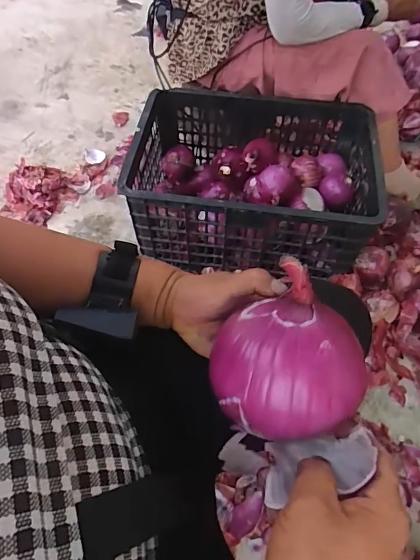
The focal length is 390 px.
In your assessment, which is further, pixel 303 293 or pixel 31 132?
pixel 31 132

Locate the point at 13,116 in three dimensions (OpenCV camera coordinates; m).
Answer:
(-0.641, -0.532, 1.278)

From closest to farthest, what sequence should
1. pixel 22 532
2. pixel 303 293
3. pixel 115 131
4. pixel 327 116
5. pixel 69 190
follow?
pixel 22 532, pixel 303 293, pixel 327 116, pixel 69 190, pixel 115 131

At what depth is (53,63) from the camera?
1.370 meters

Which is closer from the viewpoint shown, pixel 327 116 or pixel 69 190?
pixel 327 116

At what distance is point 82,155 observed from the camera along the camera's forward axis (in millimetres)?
1129

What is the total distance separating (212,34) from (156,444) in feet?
2.732

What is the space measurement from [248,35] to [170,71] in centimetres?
23.1

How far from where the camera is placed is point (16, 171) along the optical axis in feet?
3.553

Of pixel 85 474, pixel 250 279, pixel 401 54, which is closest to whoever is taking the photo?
pixel 85 474

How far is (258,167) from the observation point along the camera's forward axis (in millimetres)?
891

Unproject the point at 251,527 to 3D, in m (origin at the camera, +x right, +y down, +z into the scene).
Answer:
(0.069, 0.415, 0.657)

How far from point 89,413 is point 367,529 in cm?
16.9

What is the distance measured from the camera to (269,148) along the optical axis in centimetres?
86.8

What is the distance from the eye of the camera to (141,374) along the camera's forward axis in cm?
37.5

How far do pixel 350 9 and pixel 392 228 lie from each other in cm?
48.2

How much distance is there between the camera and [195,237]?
0.805 m

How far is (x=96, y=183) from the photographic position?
1.101m

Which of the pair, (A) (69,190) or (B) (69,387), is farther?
(A) (69,190)

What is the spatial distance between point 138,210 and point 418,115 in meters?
0.909

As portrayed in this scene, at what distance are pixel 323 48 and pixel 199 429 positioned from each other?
2.615ft

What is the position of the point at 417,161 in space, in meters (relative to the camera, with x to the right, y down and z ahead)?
(0.595, -0.340, 1.124)

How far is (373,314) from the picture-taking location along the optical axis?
832 millimetres
